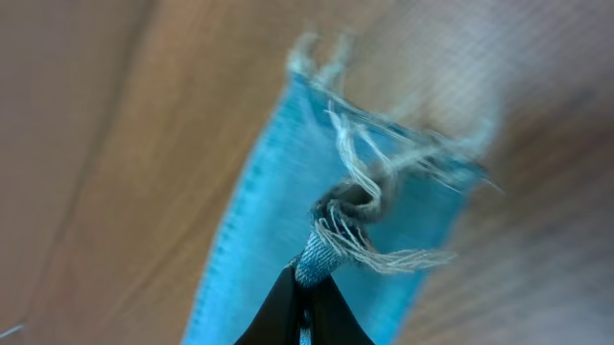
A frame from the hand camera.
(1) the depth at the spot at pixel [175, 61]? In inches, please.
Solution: 10.5 inches
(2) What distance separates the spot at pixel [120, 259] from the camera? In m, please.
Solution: 0.388 meters
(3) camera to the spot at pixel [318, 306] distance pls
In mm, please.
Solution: 68 millimeters
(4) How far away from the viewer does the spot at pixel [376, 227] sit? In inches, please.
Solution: 7.3 inches
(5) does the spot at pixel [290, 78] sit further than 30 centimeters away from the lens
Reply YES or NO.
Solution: NO
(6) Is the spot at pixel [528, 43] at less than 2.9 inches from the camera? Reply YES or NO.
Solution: NO
